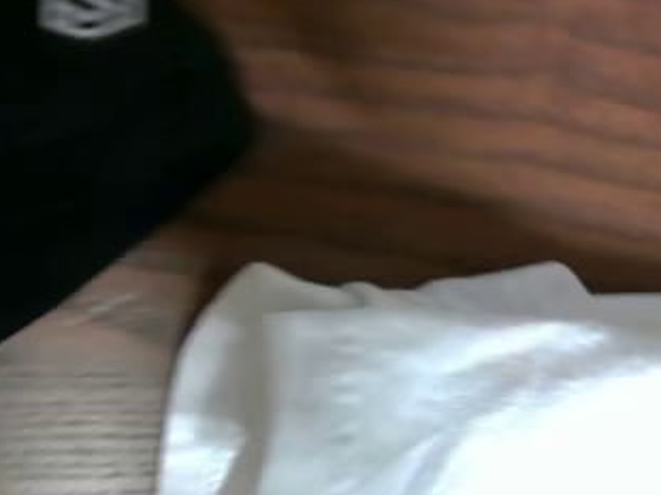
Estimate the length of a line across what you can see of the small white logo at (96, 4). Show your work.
Real size ≈ 1.9 cm
Endpoints: (41, 4), (146, 4)
Size in pixels = 146 − 41 = 105 px
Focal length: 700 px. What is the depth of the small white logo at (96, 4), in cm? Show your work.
Depth = focal length × real size / size in pixels = 700 × 1.9 / 105 = 12.7 cm
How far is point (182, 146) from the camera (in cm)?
14.6
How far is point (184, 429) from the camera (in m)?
0.171
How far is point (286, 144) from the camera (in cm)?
16.0
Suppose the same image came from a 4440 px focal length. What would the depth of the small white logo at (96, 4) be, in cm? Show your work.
Depth = focal length × real size / size in pixels = 4440 × 1.9 / 105 = 80.3 cm
